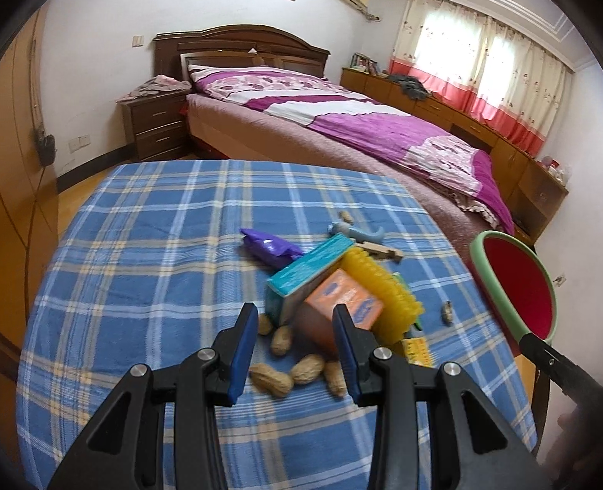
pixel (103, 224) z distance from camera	224 mm
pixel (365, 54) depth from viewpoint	2674 mm
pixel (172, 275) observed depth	201 mm
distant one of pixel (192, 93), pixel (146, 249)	Pixel (192, 93)
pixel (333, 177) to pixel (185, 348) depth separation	244 mm
